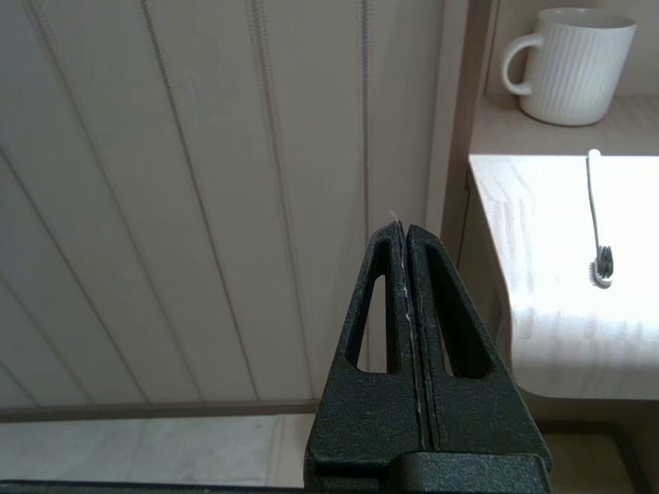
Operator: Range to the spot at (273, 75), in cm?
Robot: 42.7 centimetres
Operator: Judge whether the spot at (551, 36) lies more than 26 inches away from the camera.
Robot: No
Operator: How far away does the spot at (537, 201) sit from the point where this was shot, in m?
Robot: 0.334 metres
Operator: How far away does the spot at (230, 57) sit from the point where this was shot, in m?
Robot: 0.424 metres
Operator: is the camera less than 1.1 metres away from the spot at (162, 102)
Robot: Yes
